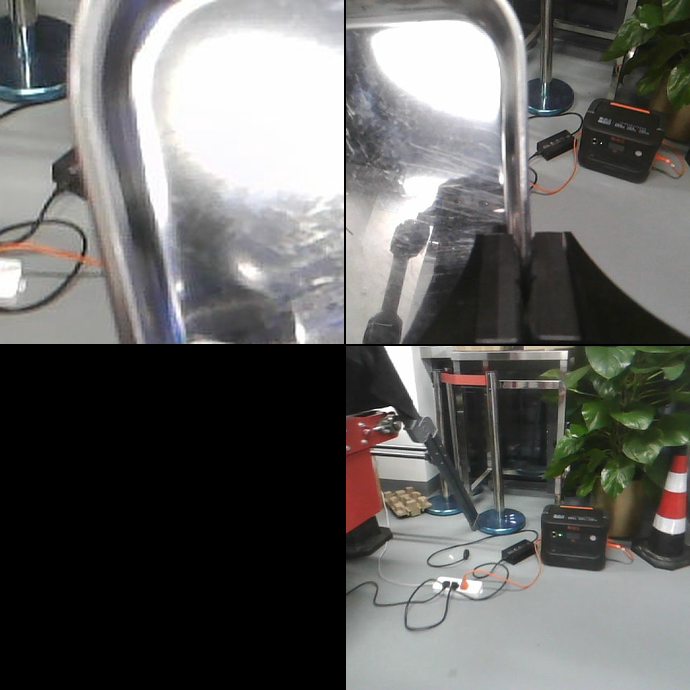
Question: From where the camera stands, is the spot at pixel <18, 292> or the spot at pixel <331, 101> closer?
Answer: the spot at pixel <331, 101>

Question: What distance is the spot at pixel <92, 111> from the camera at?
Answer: approximately 12.4 cm

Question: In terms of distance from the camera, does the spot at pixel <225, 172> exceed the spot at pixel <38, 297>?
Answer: no

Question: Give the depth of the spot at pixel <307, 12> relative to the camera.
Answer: approximately 16.0 cm

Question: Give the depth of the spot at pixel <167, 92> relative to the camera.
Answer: approximately 15.3 cm

